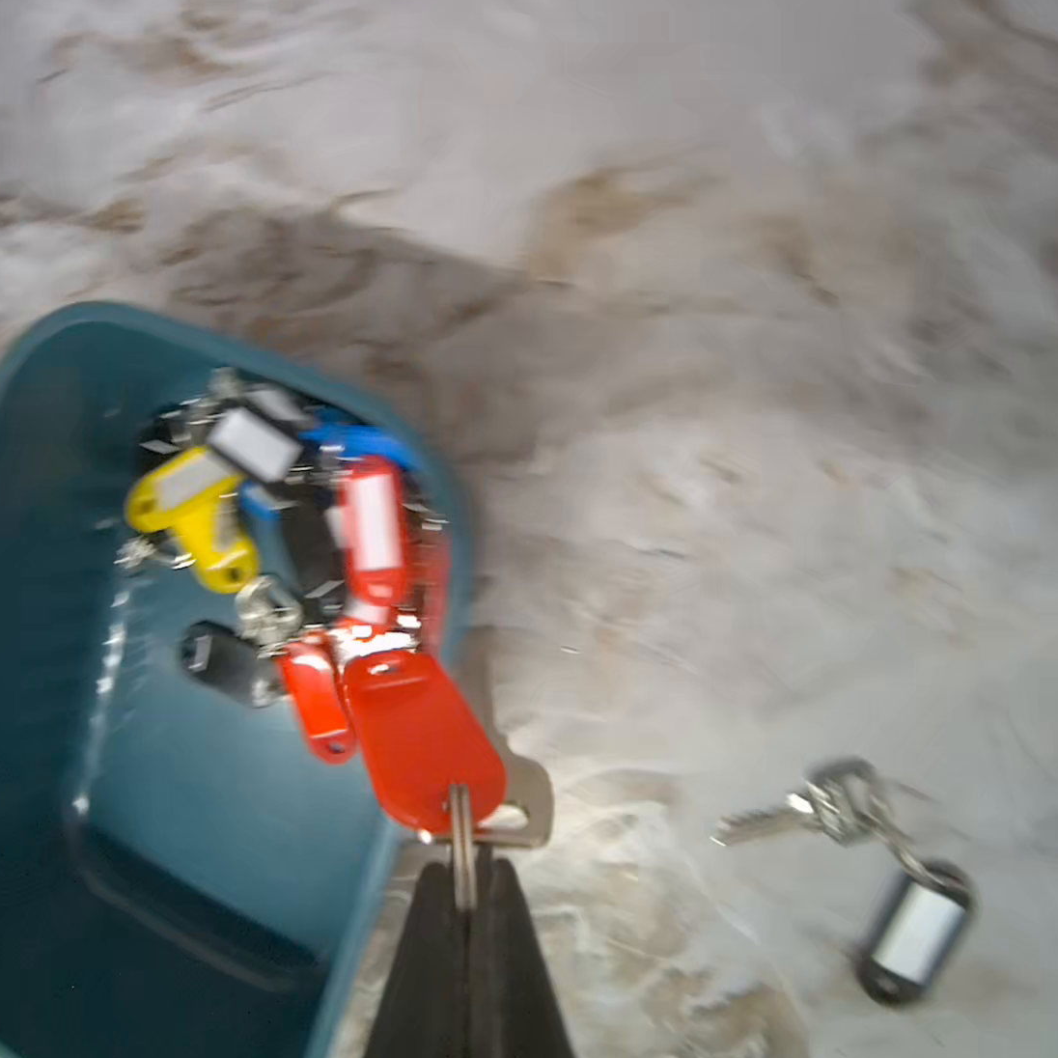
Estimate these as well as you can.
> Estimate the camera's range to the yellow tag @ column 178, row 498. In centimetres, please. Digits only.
24
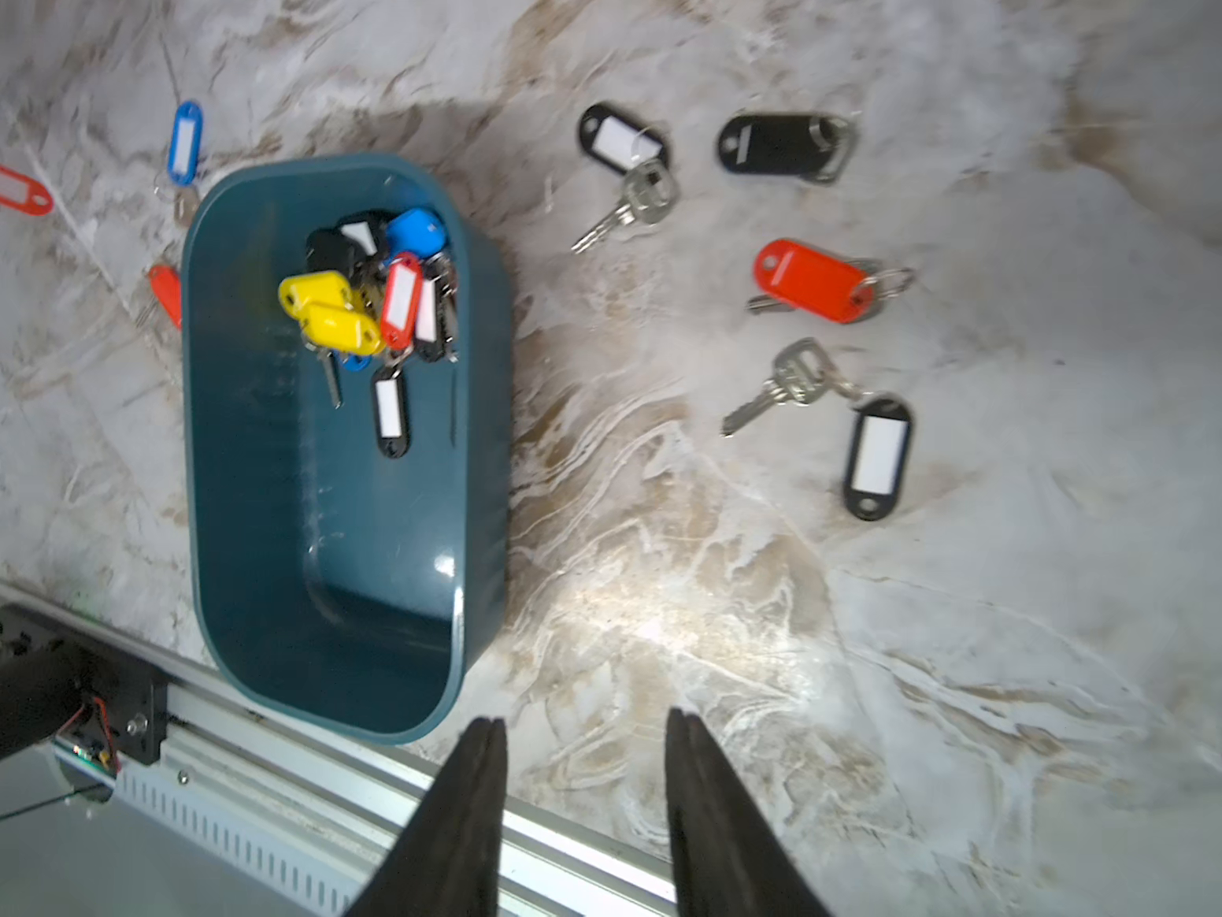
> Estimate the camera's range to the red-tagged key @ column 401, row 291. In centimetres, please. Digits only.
28
